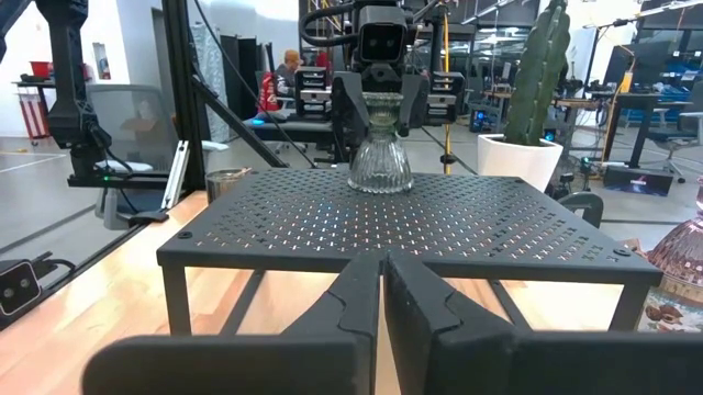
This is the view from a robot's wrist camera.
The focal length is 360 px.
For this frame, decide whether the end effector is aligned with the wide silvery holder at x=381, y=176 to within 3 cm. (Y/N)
N.

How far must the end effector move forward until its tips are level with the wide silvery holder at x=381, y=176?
~0.238 m.

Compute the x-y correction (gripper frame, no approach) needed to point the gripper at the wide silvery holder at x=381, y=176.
Right: 0.021 m, down: 0.045 m.

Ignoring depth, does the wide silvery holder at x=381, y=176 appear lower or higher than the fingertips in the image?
Higher.

